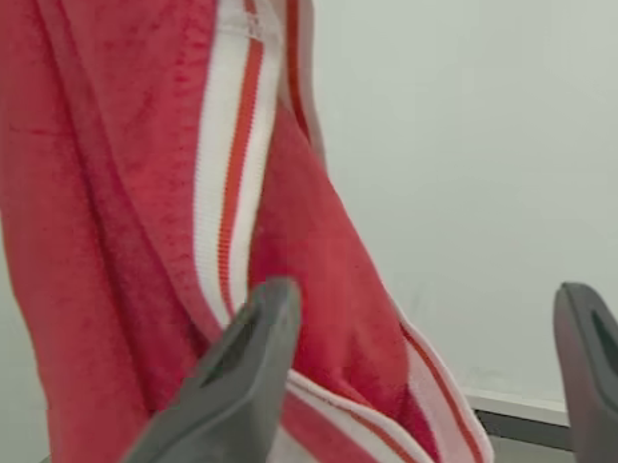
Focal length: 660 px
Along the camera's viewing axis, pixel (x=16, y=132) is 6.5 in out.
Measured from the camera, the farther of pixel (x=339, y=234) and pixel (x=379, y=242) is pixel (x=379, y=242).
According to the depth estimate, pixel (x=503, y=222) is 27.8 in from the camera.
